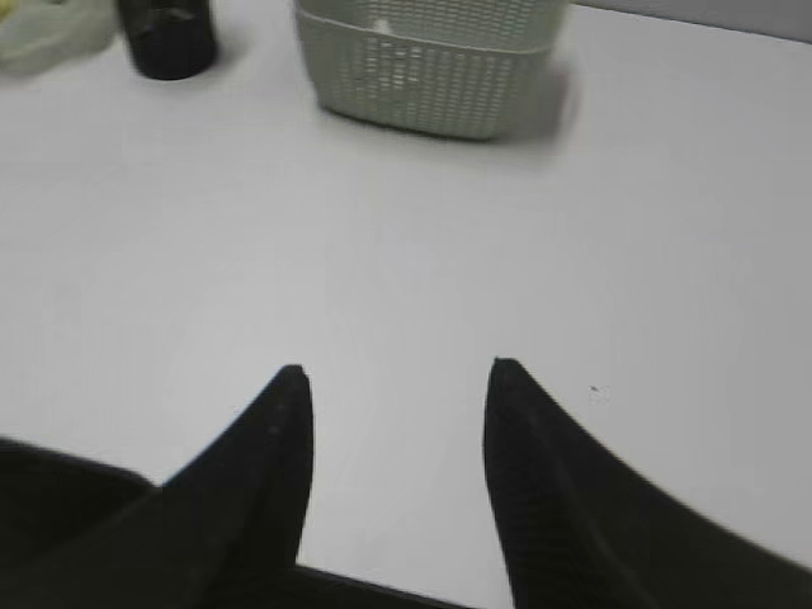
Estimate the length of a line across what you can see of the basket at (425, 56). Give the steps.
True size ≈ 17.5 cm
Edges: (307, 70), (544, 70)
Size in the image = 544 − 307 = 237 px
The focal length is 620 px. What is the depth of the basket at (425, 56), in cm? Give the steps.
Distance from the camera = focal length × true size / size in the image = 620 × 17.5 / 237 = 45.8 cm
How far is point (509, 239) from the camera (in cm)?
43.8
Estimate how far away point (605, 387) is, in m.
0.371
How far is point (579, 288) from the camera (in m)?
0.414
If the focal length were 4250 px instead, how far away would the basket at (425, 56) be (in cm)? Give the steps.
Distance from the camera = focal length × true size / size in the image = 4250 × 17.5 / 237 = 313.8 cm
